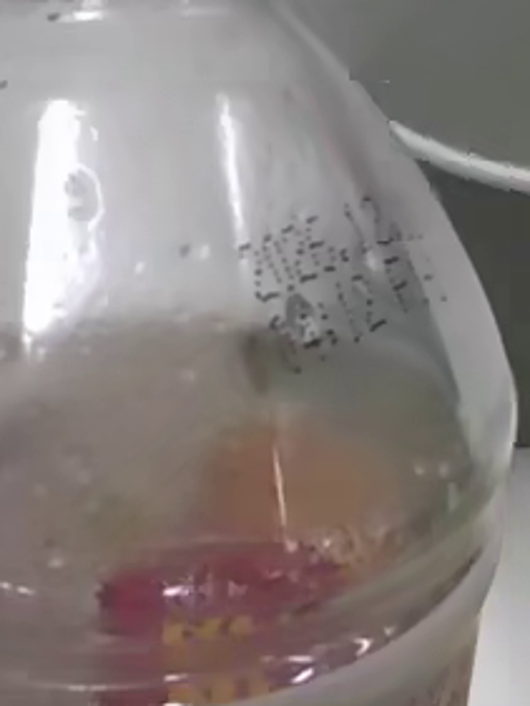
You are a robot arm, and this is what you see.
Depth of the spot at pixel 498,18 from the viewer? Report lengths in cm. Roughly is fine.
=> About 47 cm from the camera.
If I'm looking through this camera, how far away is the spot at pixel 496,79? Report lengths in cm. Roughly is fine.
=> Estimated at 50 cm.
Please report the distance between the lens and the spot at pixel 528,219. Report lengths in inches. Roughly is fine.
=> The camera is 11 in from the spot at pixel 528,219.
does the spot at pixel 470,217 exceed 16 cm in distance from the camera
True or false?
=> true
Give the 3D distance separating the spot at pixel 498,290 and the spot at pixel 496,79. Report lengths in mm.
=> That's roughly 207 mm.
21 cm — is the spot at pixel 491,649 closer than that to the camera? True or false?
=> false
